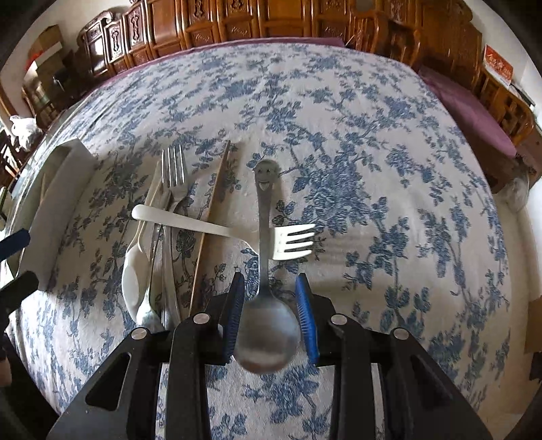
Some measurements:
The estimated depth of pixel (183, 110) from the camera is 23.9 cm.
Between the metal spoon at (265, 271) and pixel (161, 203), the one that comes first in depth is the metal spoon at (265, 271).
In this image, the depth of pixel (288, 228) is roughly 14.2 cm.
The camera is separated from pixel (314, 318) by 8.0 cm.
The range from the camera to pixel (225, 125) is 21.0 cm.
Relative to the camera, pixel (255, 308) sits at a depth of 12.4 cm.
